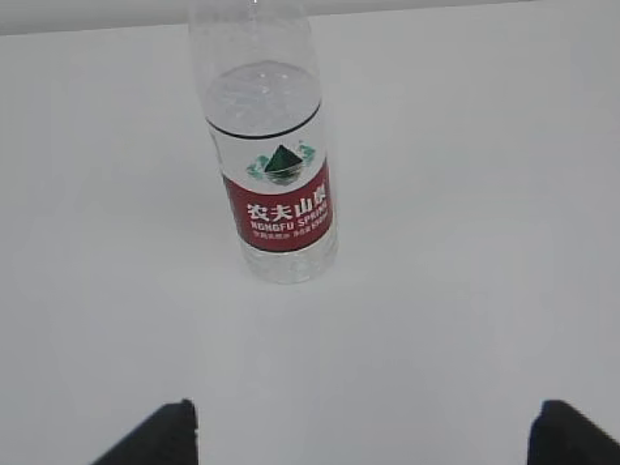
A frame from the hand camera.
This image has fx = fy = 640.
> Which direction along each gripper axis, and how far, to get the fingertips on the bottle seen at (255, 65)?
4.5 centimetres left, then 4.3 centimetres up, then 22.4 centimetres forward
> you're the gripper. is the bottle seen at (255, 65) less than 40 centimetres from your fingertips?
yes
